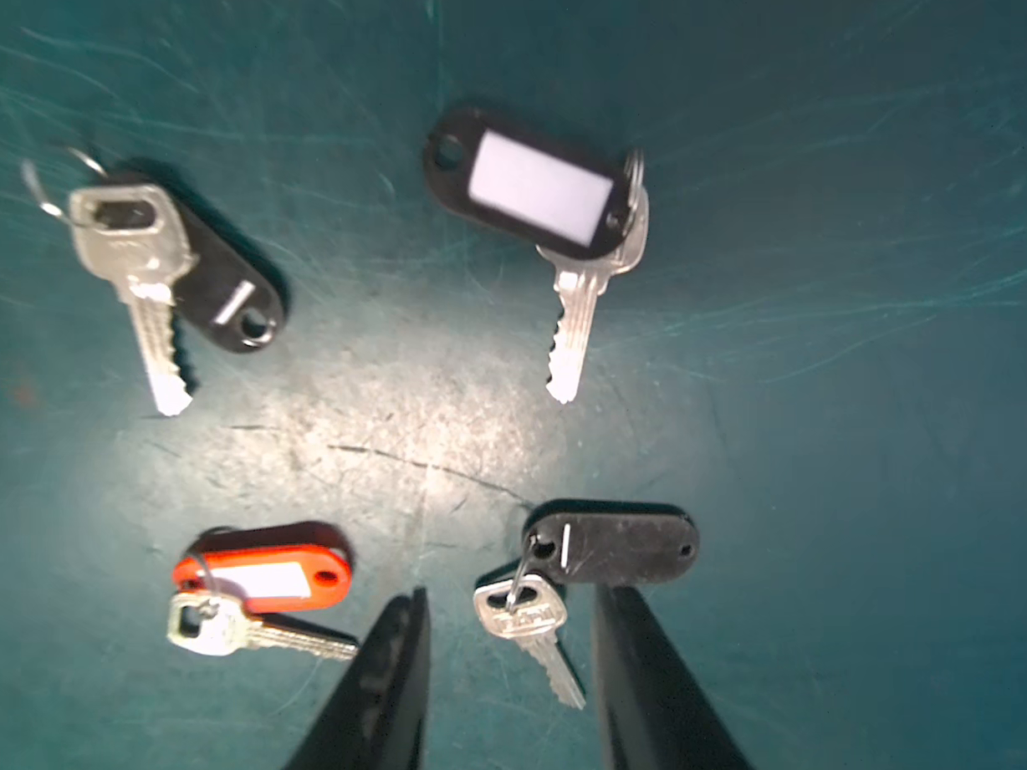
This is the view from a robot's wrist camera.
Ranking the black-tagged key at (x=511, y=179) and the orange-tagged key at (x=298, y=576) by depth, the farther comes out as the orange-tagged key.
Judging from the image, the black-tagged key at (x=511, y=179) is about 49 millimetres long.
